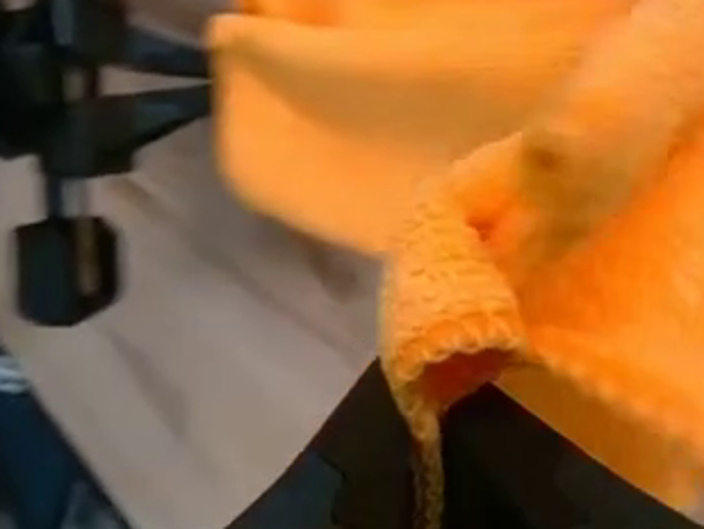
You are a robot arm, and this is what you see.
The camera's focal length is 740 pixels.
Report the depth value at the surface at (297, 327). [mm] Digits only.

313

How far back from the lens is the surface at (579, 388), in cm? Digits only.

10.2

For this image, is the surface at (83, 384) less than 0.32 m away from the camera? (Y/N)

N

